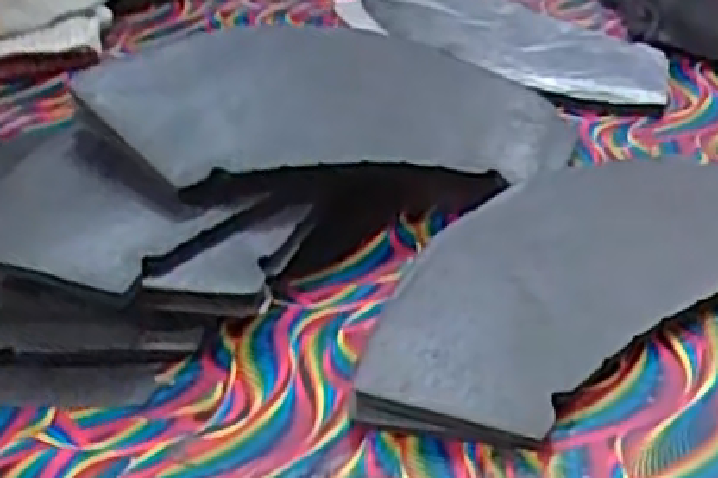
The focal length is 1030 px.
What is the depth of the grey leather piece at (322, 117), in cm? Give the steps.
Endpoints: (88, 111), (553, 104)
Physical span ≈ 19.4 cm
Span in the image = sqrt((553 - 88)^2 + (111 - 104)^2) = 465 px
Distance from the camera = focal length * physical span / span in the image = 1030 * 19.4 / 465 = 43.0 cm
